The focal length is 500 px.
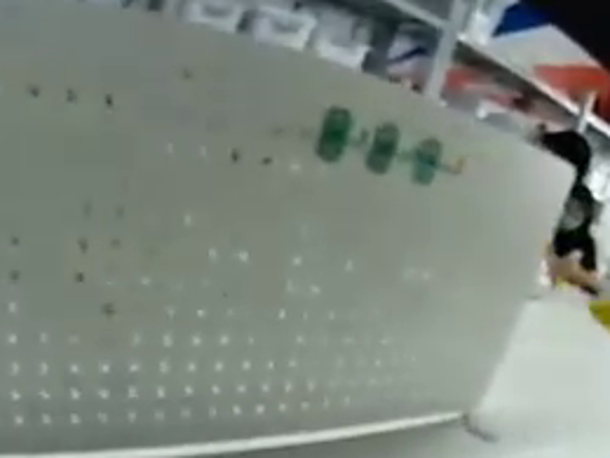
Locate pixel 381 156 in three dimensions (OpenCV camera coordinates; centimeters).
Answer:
(6.5, -6.5, 43.1)

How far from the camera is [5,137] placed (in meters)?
0.29

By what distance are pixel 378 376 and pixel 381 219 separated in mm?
185

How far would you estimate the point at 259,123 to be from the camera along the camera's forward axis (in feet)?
1.22

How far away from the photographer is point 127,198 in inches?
13.62

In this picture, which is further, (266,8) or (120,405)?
(266,8)

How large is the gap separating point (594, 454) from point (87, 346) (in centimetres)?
69.2

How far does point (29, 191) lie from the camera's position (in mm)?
310

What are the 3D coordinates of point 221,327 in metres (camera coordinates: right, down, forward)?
(-0.072, 0.082, 0.416)

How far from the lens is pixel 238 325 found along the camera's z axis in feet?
1.39

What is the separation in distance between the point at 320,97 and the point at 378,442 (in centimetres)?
38.6

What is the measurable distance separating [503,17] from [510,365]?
3617 millimetres

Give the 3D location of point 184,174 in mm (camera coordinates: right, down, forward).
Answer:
(-89, -41, 360)

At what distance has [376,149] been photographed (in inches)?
16.80

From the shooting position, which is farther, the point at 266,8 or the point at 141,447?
the point at 266,8

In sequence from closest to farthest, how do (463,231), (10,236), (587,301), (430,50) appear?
(10,236) → (463,231) → (587,301) → (430,50)

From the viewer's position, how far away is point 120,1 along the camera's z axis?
2.43 m

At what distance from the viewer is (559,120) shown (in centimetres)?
371.9

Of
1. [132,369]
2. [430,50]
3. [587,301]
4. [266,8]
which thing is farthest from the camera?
[430,50]

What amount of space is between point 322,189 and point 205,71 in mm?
139

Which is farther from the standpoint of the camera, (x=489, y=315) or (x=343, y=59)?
(x=343, y=59)

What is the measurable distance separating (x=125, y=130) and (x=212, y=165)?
0.07m

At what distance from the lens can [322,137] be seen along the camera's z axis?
0.40 m
